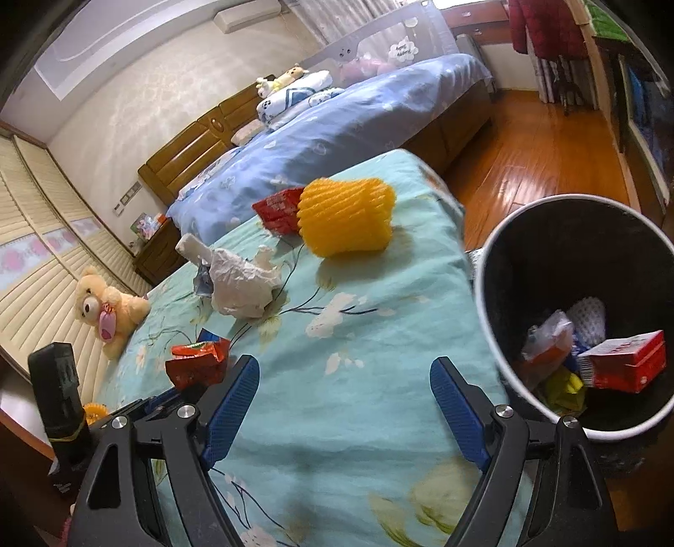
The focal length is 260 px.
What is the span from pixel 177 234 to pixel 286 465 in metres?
2.27

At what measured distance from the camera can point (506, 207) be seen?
0.79 m

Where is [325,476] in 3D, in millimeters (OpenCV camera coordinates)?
(-9, 101, 115)

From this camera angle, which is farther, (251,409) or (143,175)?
(143,175)

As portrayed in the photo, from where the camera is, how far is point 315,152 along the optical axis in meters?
0.60

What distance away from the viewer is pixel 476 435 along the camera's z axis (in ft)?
0.22

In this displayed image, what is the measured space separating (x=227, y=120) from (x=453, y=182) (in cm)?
222.1

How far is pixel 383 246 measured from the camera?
20.0 cm

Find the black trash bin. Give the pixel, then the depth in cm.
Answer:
(497, 269), 17.5 cm

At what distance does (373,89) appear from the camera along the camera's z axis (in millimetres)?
704

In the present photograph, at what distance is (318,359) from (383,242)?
99 mm

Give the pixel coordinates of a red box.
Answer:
[628,366]

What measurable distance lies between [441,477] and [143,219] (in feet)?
8.28

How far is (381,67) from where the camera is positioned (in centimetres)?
144.0

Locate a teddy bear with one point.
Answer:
(105, 309)

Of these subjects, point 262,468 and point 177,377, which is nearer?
point 262,468

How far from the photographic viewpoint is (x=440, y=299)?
0.15 m

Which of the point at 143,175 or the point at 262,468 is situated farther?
the point at 143,175

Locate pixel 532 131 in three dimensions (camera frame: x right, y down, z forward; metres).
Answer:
(1.114, -0.928, 1.003)

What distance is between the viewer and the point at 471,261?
176 millimetres
